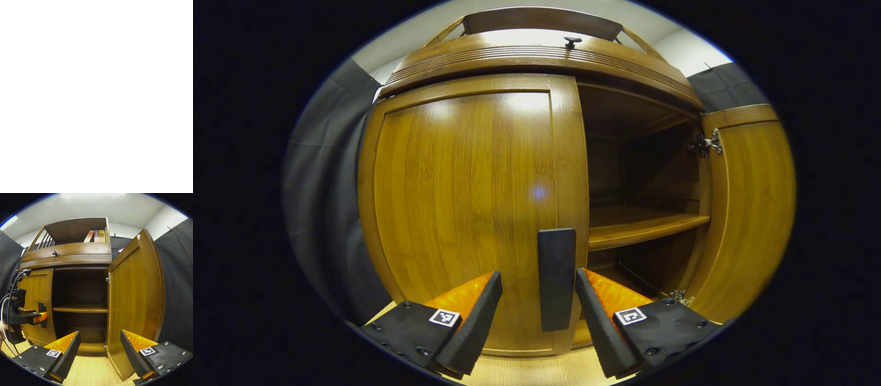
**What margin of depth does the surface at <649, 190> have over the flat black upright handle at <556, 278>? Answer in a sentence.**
The surface at <649, 190> sits 24.4 cm further back.

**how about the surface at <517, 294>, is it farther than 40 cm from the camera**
no

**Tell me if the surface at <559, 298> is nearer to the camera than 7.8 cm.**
no

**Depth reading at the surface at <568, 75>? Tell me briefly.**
Depth: 15.9 cm.

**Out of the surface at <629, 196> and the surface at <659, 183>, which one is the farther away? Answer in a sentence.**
The surface at <629, 196> is the more distant one.

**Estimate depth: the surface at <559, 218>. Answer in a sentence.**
It's about 16.6 cm away.

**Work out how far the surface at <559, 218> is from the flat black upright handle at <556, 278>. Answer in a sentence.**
It's about 6.8 cm.

